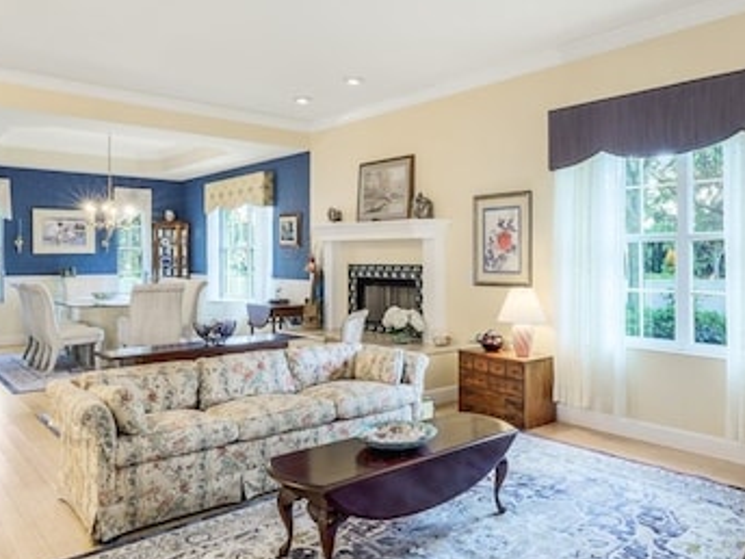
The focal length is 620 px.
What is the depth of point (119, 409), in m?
2.963
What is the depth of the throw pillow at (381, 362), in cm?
412.5
